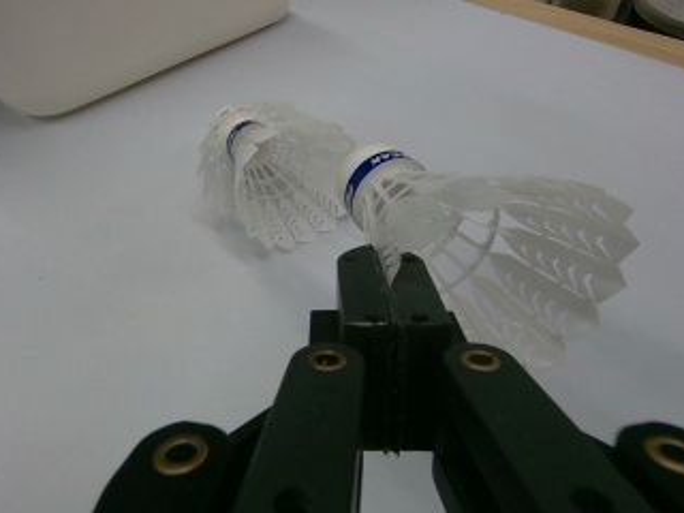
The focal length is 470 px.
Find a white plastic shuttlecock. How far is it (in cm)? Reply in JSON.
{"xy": [522, 240], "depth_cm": 12.0}
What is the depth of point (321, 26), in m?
0.392
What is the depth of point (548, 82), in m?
0.319
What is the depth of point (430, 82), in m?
0.324
